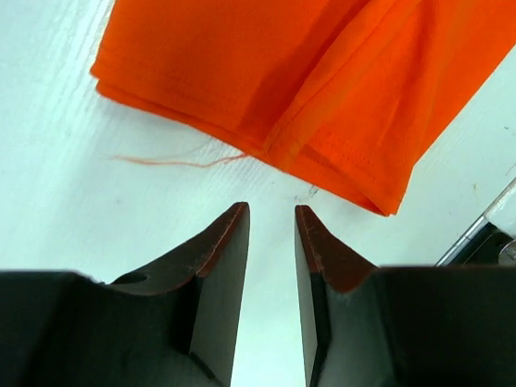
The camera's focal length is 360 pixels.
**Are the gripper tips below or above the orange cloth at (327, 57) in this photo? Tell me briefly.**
The gripper tips appear below the orange cloth at (327, 57) in the photo.

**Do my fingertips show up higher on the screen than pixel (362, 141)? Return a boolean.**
False.

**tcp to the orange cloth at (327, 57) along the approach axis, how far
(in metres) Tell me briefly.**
Estimated 0.074 m.

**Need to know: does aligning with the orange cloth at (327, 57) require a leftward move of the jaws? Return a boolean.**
False

